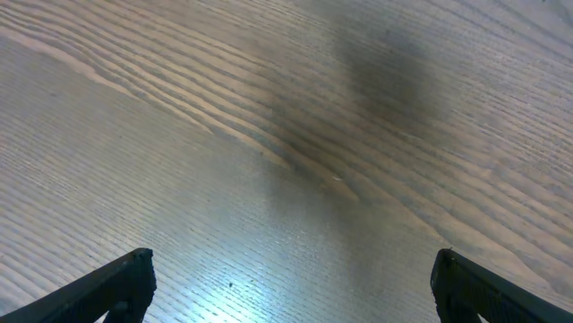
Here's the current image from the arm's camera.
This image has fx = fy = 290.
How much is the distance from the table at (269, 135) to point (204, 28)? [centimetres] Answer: 12.2 centimetres
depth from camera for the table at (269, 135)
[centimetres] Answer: 25.2 centimetres
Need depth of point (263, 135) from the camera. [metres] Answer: 0.252 metres
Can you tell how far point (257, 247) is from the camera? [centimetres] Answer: 23.5 centimetres
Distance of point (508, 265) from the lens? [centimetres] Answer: 22.8 centimetres
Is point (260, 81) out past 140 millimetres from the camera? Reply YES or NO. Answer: YES
